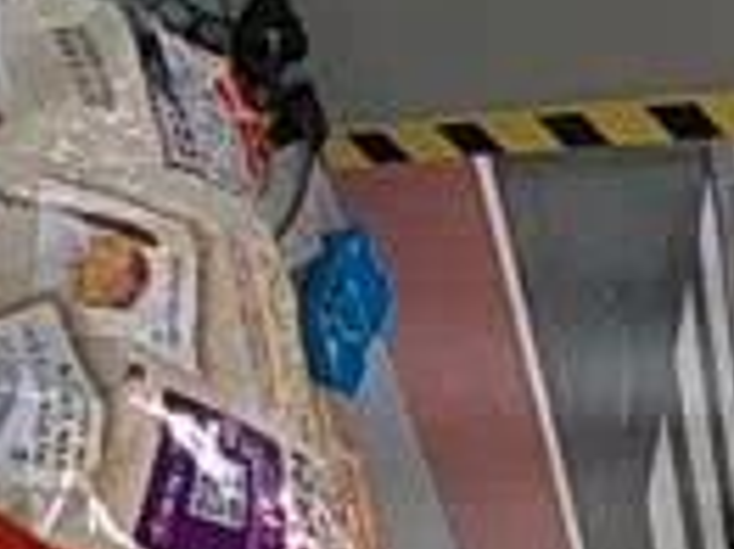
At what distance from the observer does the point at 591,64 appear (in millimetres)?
2258

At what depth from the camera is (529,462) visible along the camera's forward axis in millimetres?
4167

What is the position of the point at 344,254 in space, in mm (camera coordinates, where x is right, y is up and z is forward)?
(-53, 36, 2452)

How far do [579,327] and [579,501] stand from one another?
641 mm

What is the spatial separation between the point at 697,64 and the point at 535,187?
6.823 ft

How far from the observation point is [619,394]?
17.405ft

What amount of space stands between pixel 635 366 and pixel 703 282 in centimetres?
165.0

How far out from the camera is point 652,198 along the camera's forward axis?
587.3 cm

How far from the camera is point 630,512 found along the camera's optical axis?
215.91 inches

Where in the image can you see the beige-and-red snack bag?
[81,400]

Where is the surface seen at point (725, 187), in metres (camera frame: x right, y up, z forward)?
(1.965, 0.473, 7.618)

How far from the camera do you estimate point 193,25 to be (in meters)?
2.102

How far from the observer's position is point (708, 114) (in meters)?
2.261

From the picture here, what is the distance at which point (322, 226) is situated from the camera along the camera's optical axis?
8.099 feet
